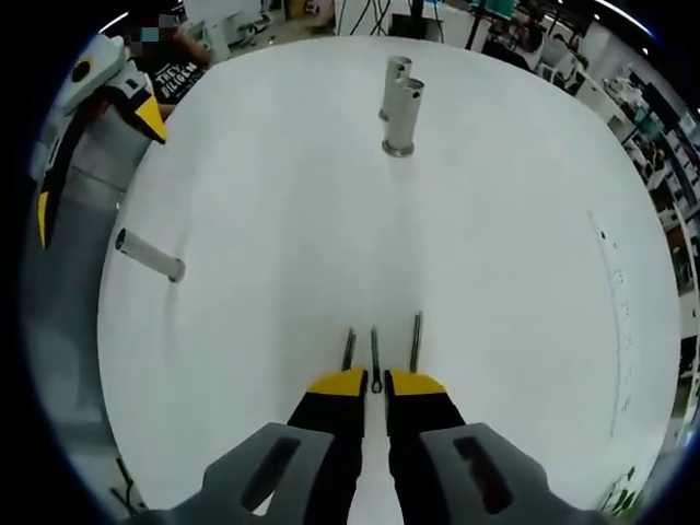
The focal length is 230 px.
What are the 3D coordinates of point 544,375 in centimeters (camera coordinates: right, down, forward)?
(13.3, 8.0, 11.9)

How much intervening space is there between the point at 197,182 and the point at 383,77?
24.8 centimetres

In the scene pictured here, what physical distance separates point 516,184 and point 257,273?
0.227 m

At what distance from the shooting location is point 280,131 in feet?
0.589

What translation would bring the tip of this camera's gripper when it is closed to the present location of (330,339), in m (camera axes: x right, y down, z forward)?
(-0.023, -0.021, 0.001)

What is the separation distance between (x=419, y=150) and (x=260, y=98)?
0.660ft

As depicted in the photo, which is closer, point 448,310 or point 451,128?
point 448,310

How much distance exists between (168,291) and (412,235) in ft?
0.613

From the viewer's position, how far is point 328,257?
0.466 feet

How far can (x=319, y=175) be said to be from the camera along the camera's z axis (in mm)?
162

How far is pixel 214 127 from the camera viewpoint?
187 mm

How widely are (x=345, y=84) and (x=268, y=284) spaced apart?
0.241 meters

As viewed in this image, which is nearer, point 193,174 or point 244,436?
point 244,436

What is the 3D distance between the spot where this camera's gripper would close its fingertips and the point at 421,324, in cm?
4.1

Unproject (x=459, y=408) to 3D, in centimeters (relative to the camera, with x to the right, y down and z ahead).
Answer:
(5.9, 8.7, 11.4)

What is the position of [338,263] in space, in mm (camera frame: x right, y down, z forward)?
(-16, -3, 141)

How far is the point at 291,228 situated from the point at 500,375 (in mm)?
170

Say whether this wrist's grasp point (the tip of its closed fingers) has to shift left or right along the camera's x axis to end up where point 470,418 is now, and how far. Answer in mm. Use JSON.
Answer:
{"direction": "right", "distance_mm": 63}

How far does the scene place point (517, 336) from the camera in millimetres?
129

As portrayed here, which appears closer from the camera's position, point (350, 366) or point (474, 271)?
point (350, 366)

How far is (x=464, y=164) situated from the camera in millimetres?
172

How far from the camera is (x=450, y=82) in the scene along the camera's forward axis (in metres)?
0.227

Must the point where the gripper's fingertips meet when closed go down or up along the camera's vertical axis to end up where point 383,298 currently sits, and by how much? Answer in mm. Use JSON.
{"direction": "up", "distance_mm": 44}

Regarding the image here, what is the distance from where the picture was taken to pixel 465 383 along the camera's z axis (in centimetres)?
12.0

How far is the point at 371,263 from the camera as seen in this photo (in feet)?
0.465
